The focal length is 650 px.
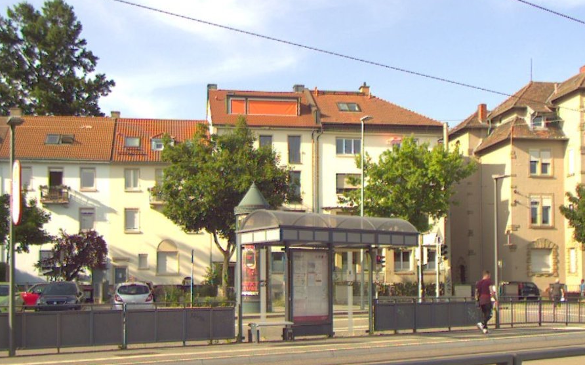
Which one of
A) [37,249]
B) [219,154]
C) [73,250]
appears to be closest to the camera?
[219,154]

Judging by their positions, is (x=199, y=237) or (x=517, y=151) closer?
(x=199, y=237)

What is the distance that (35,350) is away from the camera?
12170 mm

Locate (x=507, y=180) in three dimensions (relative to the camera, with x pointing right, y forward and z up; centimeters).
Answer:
(1698, 5351, 0)

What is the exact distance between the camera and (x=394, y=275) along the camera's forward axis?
48.6 meters

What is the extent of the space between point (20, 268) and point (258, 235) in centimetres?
3653

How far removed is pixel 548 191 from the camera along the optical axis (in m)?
54.1

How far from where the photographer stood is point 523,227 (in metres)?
53.2

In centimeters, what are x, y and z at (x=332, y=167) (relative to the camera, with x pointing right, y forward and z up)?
(297, 5076, 103)

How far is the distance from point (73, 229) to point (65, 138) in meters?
15.2

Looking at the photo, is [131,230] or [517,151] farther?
[517,151]

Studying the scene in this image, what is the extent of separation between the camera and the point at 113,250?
46844mm

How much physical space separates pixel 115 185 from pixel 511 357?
3918cm

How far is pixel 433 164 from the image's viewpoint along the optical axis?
125 feet

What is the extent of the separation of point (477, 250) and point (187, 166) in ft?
100

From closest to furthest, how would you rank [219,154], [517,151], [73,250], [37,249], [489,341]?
[489,341] < [219,154] < [73,250] < [37,249] < [517,151]

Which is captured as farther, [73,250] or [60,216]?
[60,216]

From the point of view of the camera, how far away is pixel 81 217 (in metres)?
47.0

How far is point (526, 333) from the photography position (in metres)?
16.8

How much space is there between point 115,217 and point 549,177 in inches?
1361

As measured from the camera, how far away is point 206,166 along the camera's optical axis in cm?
3722

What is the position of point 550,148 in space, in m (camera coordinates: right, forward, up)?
(20.56, 54.60, 2.47)

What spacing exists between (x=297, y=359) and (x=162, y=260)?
37.2 m
